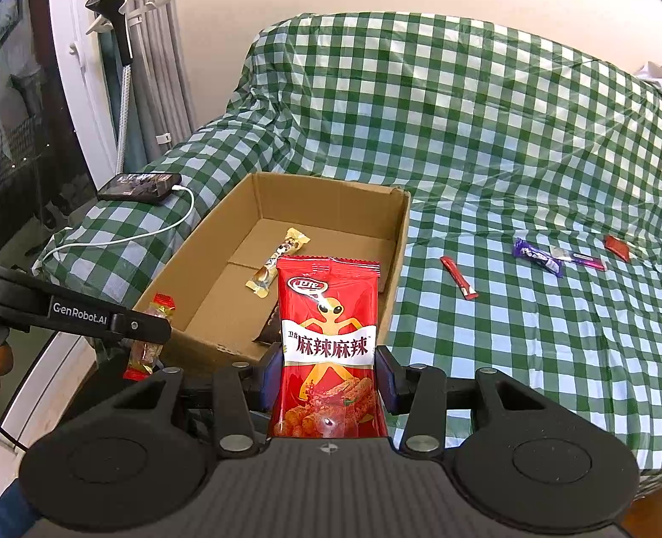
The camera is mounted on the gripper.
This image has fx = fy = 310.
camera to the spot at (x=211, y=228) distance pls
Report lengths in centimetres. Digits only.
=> 44.4
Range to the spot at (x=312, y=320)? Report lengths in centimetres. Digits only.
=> 14.9
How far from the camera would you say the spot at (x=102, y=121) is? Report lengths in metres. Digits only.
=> 0.821
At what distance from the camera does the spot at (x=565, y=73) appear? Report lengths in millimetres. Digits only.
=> 480
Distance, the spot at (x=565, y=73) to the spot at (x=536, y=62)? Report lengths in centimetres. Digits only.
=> 8.1
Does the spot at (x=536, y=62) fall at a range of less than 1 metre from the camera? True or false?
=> True
